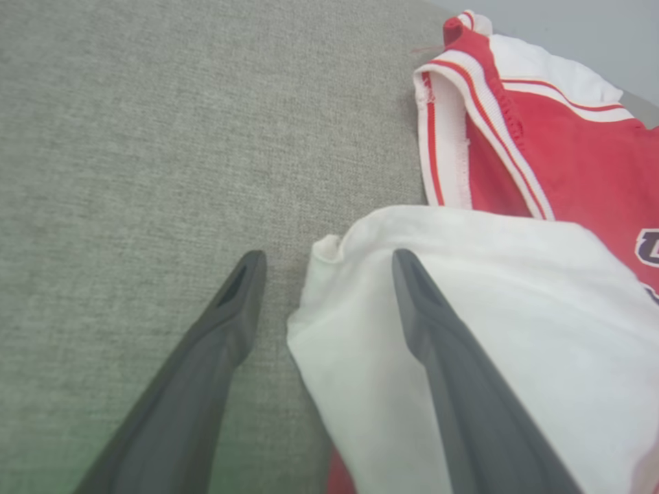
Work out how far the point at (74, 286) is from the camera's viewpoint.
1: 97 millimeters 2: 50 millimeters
1: 97 millimeters
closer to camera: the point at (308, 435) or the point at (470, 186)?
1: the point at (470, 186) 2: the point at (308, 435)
2: the point at (308, 435)
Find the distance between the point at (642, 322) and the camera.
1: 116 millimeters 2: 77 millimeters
1: 116 millimeters
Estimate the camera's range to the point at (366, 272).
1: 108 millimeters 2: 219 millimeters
1: 108 millimeters
